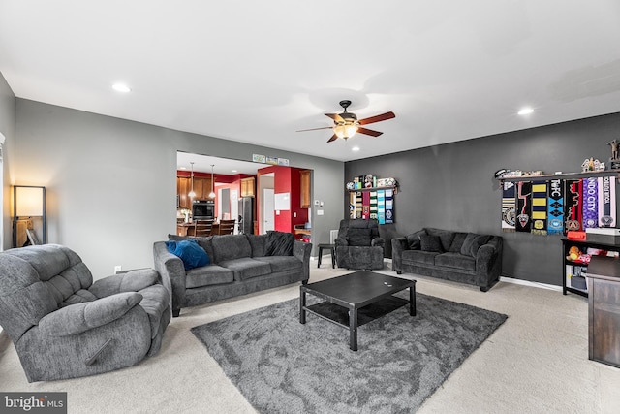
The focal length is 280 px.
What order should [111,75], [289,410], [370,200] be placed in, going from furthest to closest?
[370,200] > [111,75] > [289,410]

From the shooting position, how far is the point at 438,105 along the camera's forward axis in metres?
3.44

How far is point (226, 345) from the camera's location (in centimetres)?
252

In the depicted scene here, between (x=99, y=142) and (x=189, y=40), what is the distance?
2.55m

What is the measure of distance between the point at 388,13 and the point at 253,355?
2726 mm

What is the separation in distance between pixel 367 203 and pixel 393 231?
916mm

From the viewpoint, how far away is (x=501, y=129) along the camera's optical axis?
454cm

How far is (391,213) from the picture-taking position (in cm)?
633

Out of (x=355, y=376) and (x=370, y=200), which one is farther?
(x=370, y=200)

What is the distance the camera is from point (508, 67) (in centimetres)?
252

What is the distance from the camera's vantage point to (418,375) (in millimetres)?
2078

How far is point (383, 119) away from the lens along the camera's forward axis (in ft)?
10.2

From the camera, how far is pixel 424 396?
186 centimetres

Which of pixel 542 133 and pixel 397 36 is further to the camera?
pixel 542 133

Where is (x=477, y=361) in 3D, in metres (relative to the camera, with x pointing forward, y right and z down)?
(2.29, 1.35, 1.24)

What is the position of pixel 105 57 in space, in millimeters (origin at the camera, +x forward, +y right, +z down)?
(2381, -1721, -1253)

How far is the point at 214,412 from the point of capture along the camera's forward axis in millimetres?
1720

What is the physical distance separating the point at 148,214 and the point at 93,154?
1.04 metres

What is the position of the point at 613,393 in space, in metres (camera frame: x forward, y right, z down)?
(1.89, 2.03, 1.24)

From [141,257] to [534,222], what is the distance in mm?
5970

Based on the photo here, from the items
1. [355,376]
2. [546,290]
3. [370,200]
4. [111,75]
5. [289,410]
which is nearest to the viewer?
[289,410]

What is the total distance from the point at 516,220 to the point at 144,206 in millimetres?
5796
